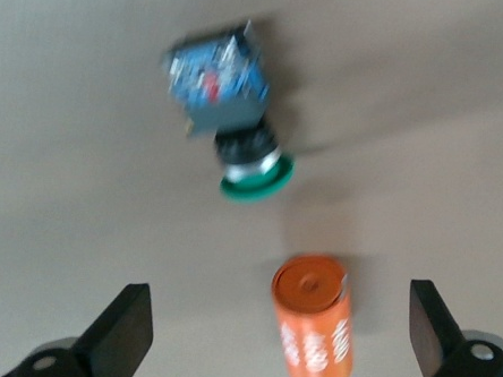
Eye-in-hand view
Query: Is the gripper's aim off the orange cylinder at (310, 290) by no more than 24 mm? Yes or no?
Result: No
Query: The orange cylinder at (310, 290): how far in front of the fingers, along the direction the hand points? Measure in millimeters. Roughly is fine.
Result: 85 mm
